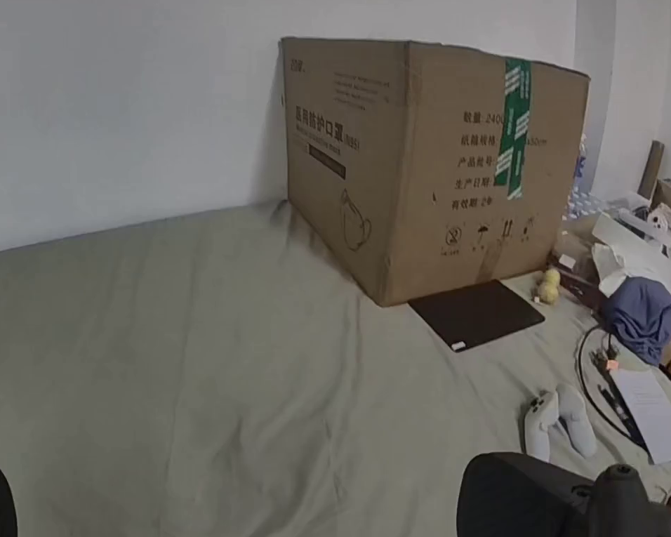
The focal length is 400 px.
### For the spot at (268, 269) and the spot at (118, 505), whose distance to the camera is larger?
The spot at (268, 269) lies farther out.

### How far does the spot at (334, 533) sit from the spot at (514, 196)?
~71.5 centimetres

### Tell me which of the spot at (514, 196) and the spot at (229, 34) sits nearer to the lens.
The spot at (514, 196) is closer.

